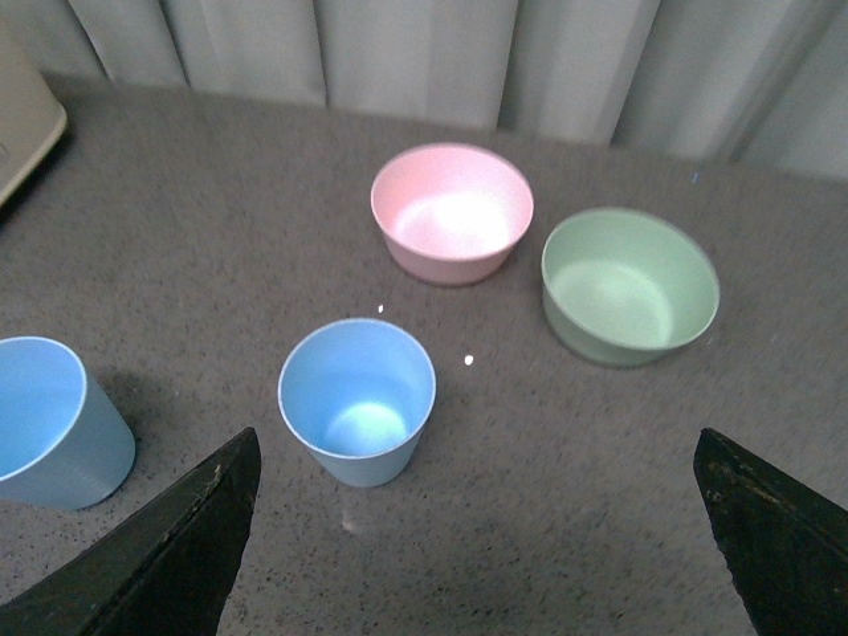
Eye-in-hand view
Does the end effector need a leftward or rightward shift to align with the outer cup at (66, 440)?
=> left
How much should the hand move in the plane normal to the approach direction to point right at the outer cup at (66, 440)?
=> left by 6.6 in, then down by 3.6 in
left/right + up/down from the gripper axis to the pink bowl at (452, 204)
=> right by 0.5 in, then down by 2.5 in
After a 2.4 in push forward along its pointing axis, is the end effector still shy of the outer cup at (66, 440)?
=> yes
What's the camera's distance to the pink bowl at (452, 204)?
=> roughly 17.1 in
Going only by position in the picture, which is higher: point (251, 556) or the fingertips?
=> the fingertips
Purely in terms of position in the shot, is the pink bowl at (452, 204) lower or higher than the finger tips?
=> higher
